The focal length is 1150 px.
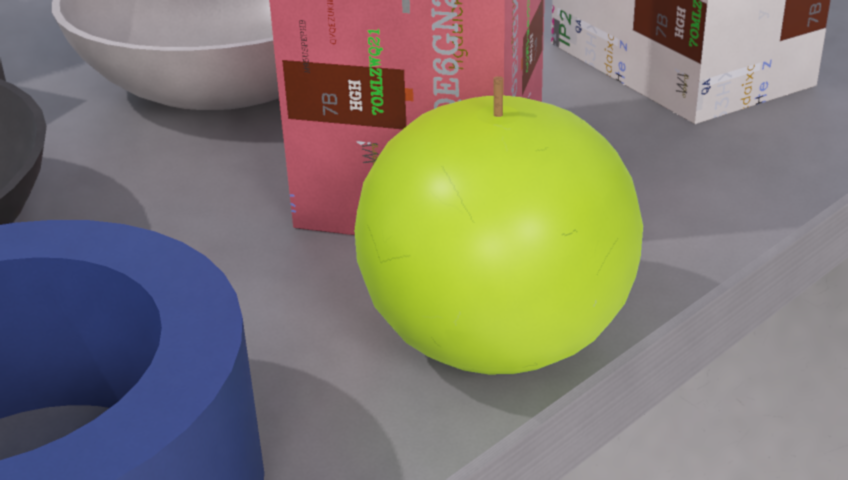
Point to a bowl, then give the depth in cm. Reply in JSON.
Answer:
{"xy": [177, 67], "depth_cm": 42.1}

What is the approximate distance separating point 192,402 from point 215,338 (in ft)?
0.072

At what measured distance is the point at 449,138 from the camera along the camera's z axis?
0.289 m

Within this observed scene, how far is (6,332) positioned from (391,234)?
0.103m

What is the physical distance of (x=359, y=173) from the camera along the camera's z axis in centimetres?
36.9

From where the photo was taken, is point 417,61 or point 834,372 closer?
point 417,61

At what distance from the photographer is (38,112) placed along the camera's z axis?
37.7 centimetres

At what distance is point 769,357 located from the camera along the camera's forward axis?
4.420 ft

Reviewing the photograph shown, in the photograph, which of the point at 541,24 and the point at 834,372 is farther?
the point at 834,372

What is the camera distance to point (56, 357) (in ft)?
0.998

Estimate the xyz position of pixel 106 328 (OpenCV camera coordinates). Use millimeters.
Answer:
(-82, 23, 296)

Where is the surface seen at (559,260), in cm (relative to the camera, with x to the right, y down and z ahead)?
(3.3, 0.5, 27.8)

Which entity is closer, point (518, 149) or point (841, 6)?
point (518, 149)

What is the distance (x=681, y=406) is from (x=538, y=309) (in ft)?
3.425

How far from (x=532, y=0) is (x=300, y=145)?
88 mm

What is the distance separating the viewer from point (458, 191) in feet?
0.915

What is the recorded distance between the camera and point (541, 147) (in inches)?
11.19

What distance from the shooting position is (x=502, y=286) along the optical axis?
0.278m
